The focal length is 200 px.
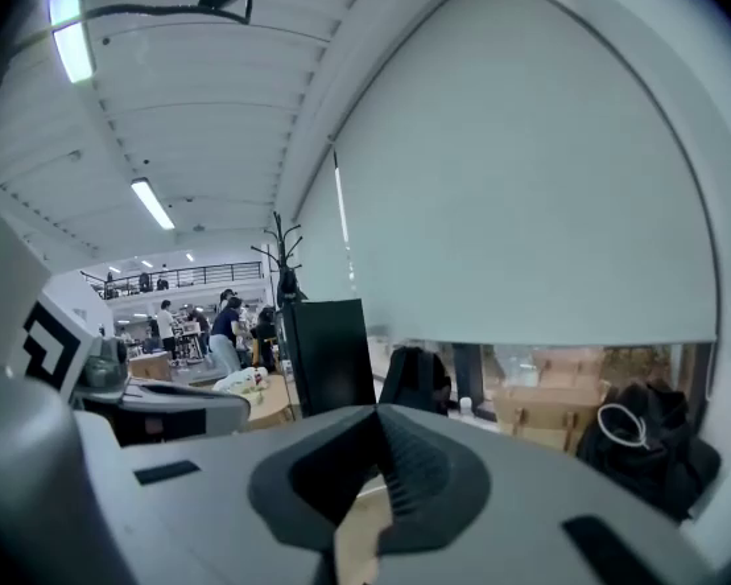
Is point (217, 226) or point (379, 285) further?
point (217, 226)

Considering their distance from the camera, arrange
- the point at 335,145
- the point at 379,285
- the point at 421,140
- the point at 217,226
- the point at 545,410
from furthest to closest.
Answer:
the point at 217,226 → the point at 335,145 → the point at 379,285 → the point at 421,140 → the point at 545,410

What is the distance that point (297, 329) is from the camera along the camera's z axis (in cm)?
82.8

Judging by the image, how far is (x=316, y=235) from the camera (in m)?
2.188

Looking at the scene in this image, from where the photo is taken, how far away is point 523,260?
1.701 feet

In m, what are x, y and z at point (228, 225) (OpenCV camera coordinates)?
(-2.410, -1.198, 3.102)

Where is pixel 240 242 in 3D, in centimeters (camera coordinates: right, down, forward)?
(-240.9, -98.1, 350.8)

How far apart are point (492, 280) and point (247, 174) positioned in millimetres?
2892

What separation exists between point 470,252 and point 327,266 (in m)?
1.466

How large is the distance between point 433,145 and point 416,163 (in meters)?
0.121

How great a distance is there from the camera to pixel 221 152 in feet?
5.561

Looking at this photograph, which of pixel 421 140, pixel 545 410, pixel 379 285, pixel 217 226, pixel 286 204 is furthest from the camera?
pixel 217 226

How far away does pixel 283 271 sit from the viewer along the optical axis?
1.270 m

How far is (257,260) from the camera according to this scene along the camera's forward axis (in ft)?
21.397

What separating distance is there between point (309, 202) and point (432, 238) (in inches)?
78.41

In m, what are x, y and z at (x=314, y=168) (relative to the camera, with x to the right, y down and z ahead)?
(-0.575, -1.375, 2.009)

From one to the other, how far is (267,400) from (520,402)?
145.2 cm

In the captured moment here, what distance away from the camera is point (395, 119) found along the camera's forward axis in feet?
3.075

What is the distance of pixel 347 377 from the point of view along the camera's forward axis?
3.010 feet

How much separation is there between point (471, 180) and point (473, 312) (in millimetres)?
504

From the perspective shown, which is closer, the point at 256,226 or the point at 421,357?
the point at 421,357

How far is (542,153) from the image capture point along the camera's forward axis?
40.7 cm

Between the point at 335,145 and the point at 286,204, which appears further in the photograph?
the point at 286,204
